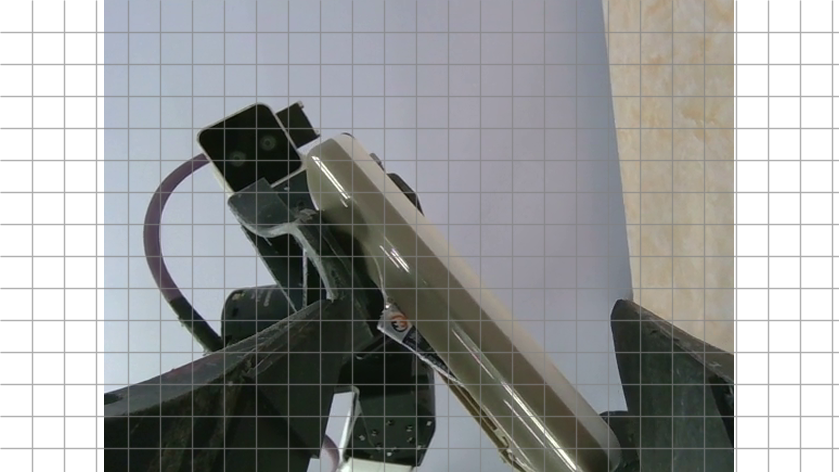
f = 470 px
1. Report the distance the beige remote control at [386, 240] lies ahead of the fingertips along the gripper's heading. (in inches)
0.3 inches
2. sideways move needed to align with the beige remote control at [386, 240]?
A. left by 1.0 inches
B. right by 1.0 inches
A
